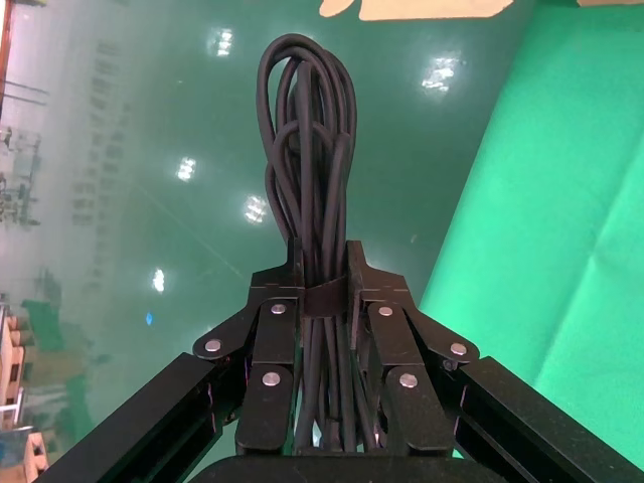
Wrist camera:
Q1. Pick the nearer of the spot at (488,124) and the spot at (312,227).
A1. Looking at the spot at (488,124) and the spot at (312,227), the camera sits closer to the spot at (312,227).

Q2. The spot at (353,406) nearer to the lens than the spot at (590,368)?
A2. Yes.

Q3. How far is the spot at (553,49) from where the picture was taken? Round it.
A3. Measured from the camera, the spot at (553,49) is 14 inches away.

Q4. Which one's further back, the spot at (198,363) or the spot at (529,363)?
A4. Ranking the spot at (198,363) and the spot at (529,363) by depth, the farther comes out as the spot at (529,363).

Q5. In the actual world, the spot at (312,227) is how far from the spot at (590,368)? Round it.
A5. The Euclidean distance from the spot at (312,227) to the spot at (590,368) measures 11 inches.

